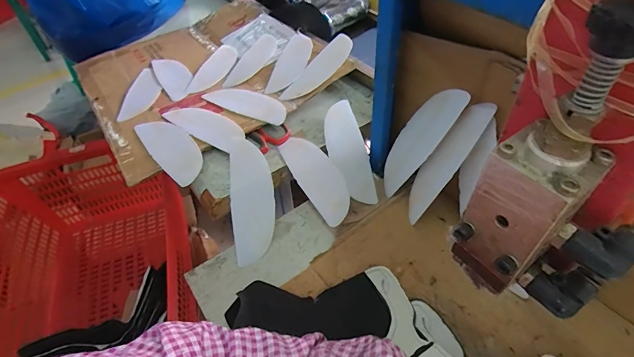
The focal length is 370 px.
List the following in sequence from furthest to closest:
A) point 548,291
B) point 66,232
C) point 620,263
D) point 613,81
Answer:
point 66,232, point 548,291, point 620,263, point 613,81

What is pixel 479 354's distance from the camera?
435 millimetres

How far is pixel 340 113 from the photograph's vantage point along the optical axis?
69.1cm

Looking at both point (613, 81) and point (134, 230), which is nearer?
point (613, 81)

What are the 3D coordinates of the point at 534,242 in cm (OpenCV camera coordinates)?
(9.0, 2.7, 15.3)

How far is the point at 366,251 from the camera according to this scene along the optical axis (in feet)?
1.839

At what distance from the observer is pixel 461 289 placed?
20.05 inches

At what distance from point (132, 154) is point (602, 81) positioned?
66.3 centimetres

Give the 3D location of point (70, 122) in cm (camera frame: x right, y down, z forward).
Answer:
(-88.1, -20.1, 132.0)

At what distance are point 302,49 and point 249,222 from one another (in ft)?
1.432

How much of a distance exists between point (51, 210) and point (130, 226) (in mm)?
189

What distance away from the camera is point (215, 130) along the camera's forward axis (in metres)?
0.648

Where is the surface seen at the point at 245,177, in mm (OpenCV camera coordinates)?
(-116, -2, 597)

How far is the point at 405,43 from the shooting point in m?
0.512

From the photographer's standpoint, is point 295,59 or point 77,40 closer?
point 295,59

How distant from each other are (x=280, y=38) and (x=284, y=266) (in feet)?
1.893

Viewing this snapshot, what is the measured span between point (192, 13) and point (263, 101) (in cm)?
55.2

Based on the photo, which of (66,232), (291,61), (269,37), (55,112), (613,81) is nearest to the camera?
(613,81)

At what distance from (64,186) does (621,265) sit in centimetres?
107.4

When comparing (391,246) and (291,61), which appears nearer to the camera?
(391,246)

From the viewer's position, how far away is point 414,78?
1.801 feet

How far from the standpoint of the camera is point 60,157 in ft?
2.784

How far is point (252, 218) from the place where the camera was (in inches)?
23.08
